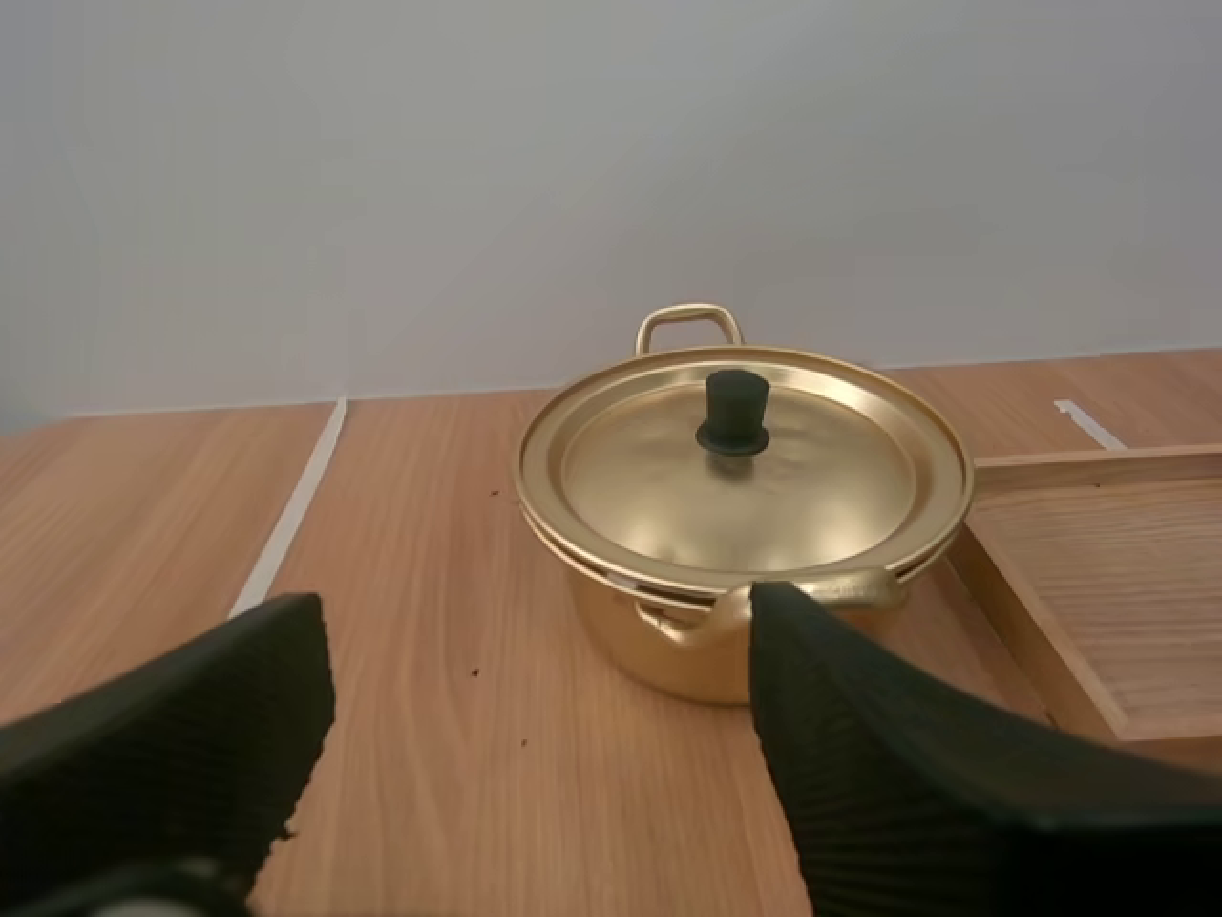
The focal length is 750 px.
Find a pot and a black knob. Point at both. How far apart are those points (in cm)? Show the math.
Pot: pixel (659, 488), depth: about 26.5 cm
Black knob: pixel (732, 407), depth: about 26.9 cm
Gap in the image plane: about 3.9 cm
Depth gap = 26.9 - 26.5 = 0.4 cm
Total distance = sqrt(gap in the image plane^2 + depth gap^2) = sqrt(3.9^2 + 0.4^2) = 3.9 cm
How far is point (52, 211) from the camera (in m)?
0.41
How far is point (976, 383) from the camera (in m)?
0.48
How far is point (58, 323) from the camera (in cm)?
44.7
